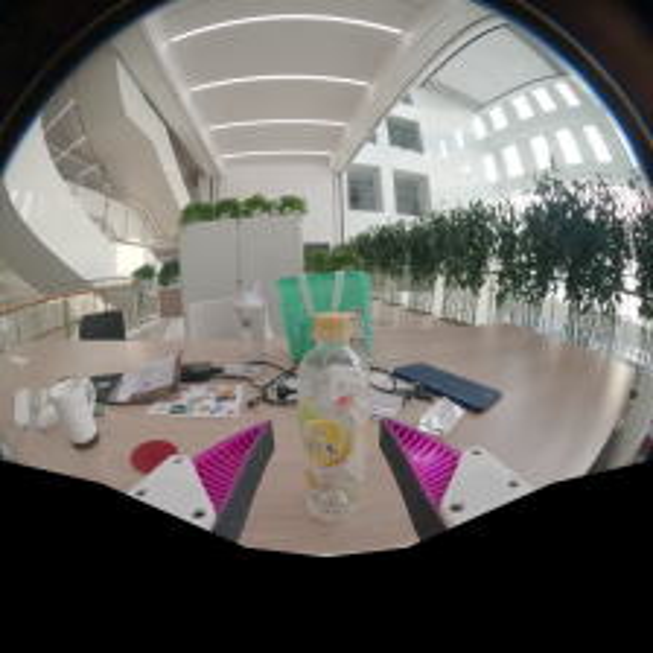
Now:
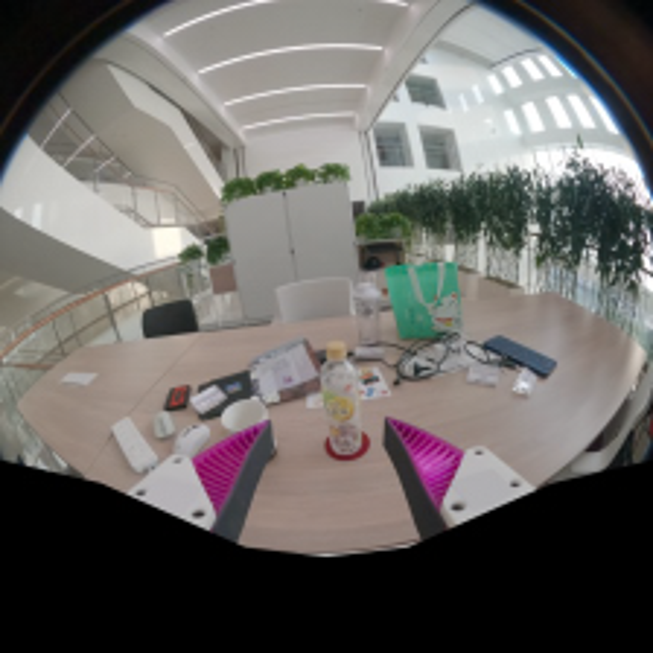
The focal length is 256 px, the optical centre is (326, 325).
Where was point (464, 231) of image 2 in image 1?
[421, 272]
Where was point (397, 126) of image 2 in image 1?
[372, 170]
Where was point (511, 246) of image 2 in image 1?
[469, 284]
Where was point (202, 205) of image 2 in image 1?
[170, 230]
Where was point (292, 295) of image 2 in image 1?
[202, 313]
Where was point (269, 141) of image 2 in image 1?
[244, 173]
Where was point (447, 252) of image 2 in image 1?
[403, 295]
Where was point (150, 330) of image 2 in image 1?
[84, 335]
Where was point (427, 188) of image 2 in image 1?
[388, 228]
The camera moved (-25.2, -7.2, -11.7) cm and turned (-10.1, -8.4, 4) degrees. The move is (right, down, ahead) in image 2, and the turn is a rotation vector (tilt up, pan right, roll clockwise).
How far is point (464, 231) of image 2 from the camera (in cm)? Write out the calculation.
Match in image 1: (421, 272)
Lens distortion: too large to triangulate
Estimated depth ≈ 328.4 cm
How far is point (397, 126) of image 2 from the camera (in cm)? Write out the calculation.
Match in image 1: (372, 170)
Lens distortion: too large to triangulate
Estimated depth ≈ 570.9 cm
